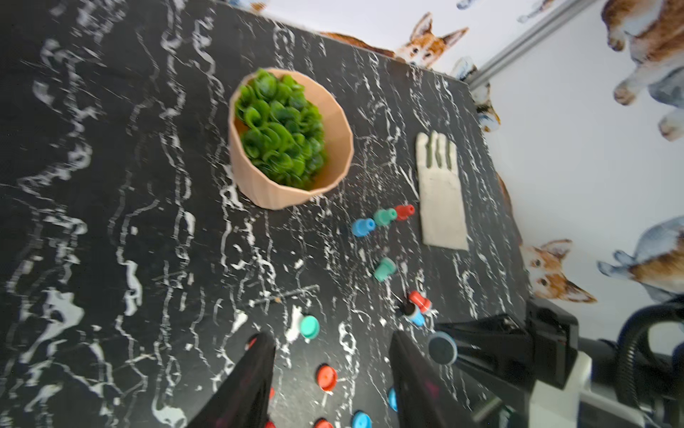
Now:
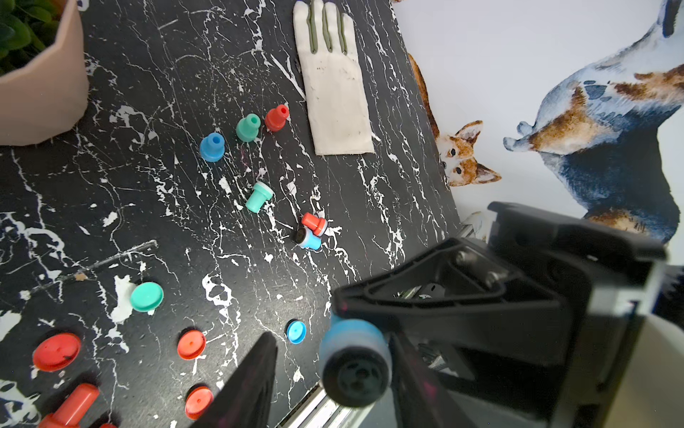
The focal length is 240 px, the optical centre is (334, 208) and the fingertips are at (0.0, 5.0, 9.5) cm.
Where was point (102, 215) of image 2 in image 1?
[295, 260]
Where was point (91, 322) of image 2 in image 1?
[276, 335]
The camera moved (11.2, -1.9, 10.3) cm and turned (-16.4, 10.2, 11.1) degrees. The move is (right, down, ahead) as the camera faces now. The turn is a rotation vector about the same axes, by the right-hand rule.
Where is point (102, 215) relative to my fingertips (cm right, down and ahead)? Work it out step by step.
In image 1: (295, 260)
Lens distortion: small
With the camera's turn undone = (295, 260) rotated by (16.4, -10.2, -11.1) degrees = (255, 202)
Shift in x = 255 − 102 = 153 px
Pixels from centre = 255 − 334 = -79 px
Depth = (focal length × move right − pixels from centre × move ahead) ÷ shift = (240 × 11.2 − (-79) × 10.3) ÷ 153 = (2688 − (-813.7)) ÷ 153 = 3501.7 ÷ 153 = 22.9 cm
Right of the camera = (x − centre x) × depth ÷ focal length = (102 − 334) × 22.9 ÷ 240 = -22.1 cm
Down from the camera = (y − centre y) × depth ÷ focal length = (215 − 208) × 22.9 ÷ 240 = 0.7 cm
From the fingertips = (right, down, depth) − fingertips = (-22.1, 0.7, 22.9) − (0.0, 5.0, 9.5) = (-22.1, -4.3, 13.4) cm
Between the fingers? no
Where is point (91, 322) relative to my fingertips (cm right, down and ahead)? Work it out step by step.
In image 1: (276, 335)
Lens distortion: small
With the camera's turn undone = (276, 335) rotated by (16.4, -10.2, -11.1) degrees = (256, 273)
Shift in x = 256 − 91 = 165 px
Pixels from centre = 256 − 334 = -78 px
Depth = (focal length × move right − pixels from centre × move ahead) ÷ shift = (240 × 11.2 − (-78) × 10.3) ÷ 165 = (2688 − (-803.4)) ÷ 165 = 3491.4 ÷ 165 = 21.2 cm
Right of the camera ≈ -21.6 cm
Down from the camera ≈ 9.5 cm
From the fingertips = (right, down, depth) − fingertips = (-21.6, 9.5, 21.2) − (0.0, 5.0, 9.5) = (-21.6, 4.5, 11.7) cm
Between the fingers? no
